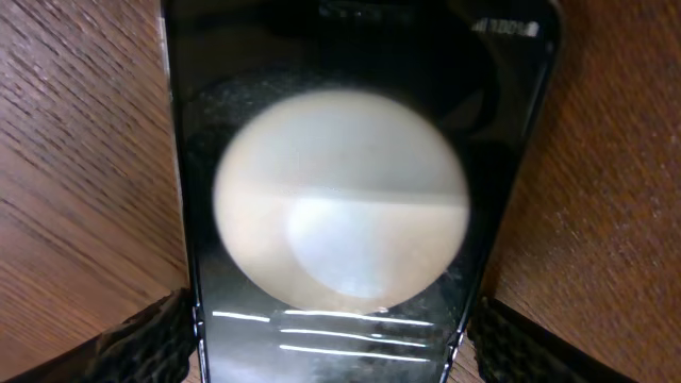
The surface at (261, 147) sits 0.072 m from the camera.
When the surface at (578, 352) and the surface at (510, 297) are compared by distance to the camera, the closer is the surface at (578, 352).
From the viewpoint of this photo, the surface at (487, 312) is 0.091 m away.
The surface at (108, 133) appears at a camera distance of 0.080 m.
The surface at (392, 46) is at a depth of 0.065 m.
The picture puts the surface at (491, 76) at a depth of 0.067 m.
